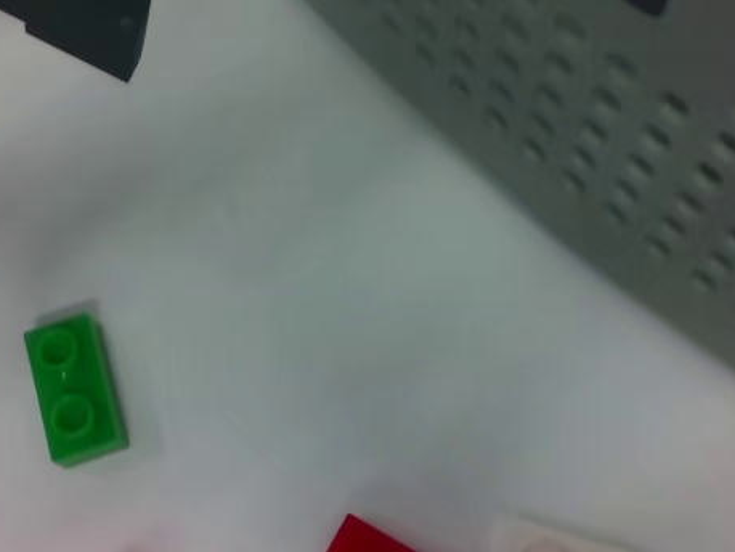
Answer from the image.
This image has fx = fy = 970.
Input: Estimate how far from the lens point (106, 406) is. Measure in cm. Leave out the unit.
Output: 21.5
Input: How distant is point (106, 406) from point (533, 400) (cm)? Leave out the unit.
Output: 9.5
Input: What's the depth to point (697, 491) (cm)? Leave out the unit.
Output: 21.2
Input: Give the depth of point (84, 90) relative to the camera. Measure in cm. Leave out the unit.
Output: 25.0
